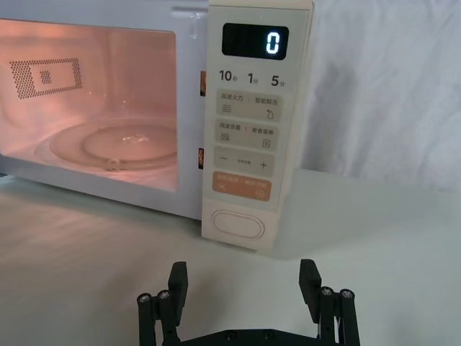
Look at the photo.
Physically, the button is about 6 cm in length.
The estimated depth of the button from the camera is 30 cm.
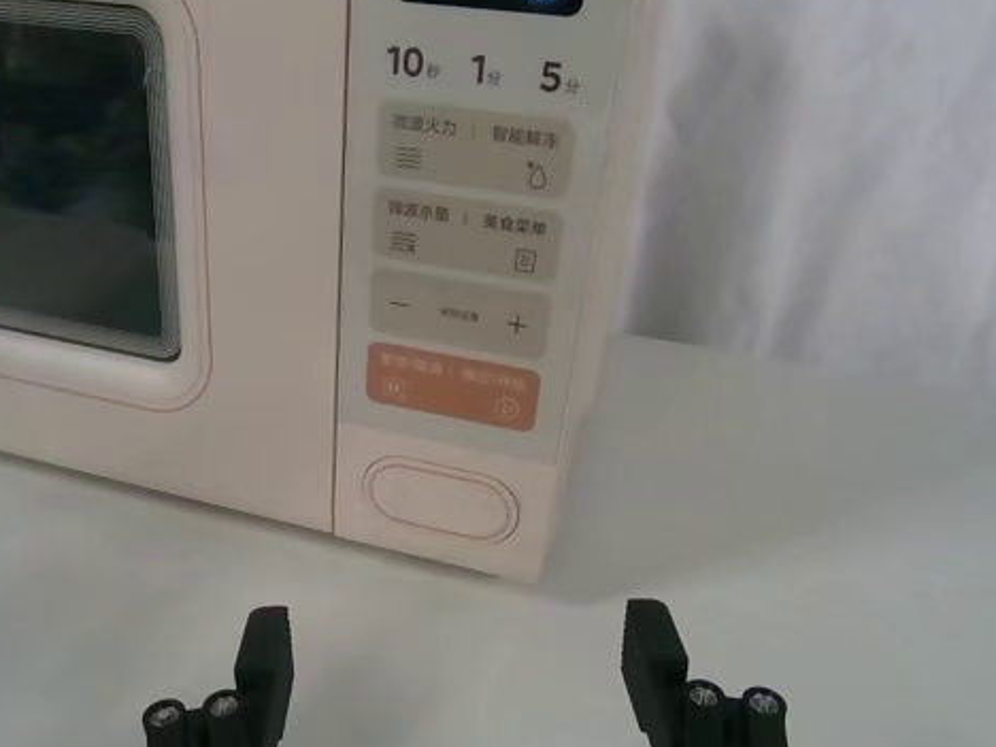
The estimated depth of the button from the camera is 30 cm.
